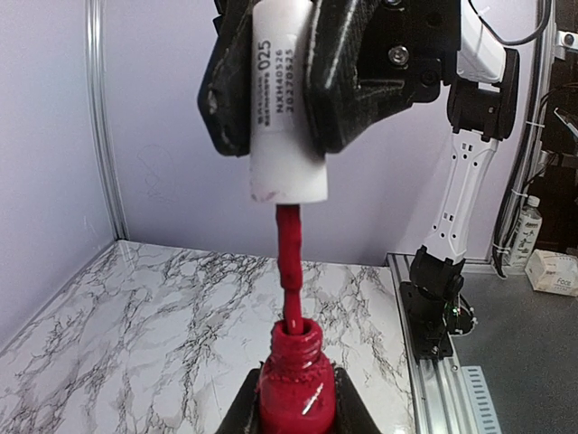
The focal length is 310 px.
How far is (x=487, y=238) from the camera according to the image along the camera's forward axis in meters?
0.65

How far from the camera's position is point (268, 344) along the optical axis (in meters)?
0.46

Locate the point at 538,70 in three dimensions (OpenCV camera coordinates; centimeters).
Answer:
(51.9, -32.2, 44.9)

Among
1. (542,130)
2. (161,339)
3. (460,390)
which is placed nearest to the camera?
(460,390)

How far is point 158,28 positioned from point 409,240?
2.500ft

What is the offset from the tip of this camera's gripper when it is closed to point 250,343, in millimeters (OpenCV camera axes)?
(-72, 140, 370)

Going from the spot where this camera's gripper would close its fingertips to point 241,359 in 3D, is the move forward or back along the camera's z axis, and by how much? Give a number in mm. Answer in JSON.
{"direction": "forward", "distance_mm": 340}

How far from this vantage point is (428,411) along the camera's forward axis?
342 mm

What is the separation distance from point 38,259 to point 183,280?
34.1 cm

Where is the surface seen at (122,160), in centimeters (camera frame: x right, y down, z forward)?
(-44.5, -16.0, 69.1)

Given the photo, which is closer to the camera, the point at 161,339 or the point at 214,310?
the point at 161,339

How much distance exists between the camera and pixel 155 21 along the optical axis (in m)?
0.53

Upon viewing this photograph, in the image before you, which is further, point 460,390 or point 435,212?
point 435,212

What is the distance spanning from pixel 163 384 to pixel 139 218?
1.683 feet

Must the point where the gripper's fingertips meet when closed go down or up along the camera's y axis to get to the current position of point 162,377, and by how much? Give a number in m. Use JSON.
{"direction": "down", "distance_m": 0.177}

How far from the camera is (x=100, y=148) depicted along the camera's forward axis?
0.66 m

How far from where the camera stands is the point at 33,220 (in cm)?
47.9

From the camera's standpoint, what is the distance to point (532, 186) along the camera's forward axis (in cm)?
56.9

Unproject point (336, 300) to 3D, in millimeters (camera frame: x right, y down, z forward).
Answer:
(79, 147, 561)

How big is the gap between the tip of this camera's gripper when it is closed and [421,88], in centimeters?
11.8

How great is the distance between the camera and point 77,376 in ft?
1.17

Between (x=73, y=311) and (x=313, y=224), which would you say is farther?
(x=313, y=224)

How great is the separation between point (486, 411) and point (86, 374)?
61.1 cm

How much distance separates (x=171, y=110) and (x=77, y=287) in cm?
45.2

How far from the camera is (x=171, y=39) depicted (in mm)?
547

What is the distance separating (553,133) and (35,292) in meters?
1.19

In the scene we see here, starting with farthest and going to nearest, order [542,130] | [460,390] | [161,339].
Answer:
[542,130], [161,339], [460,390]
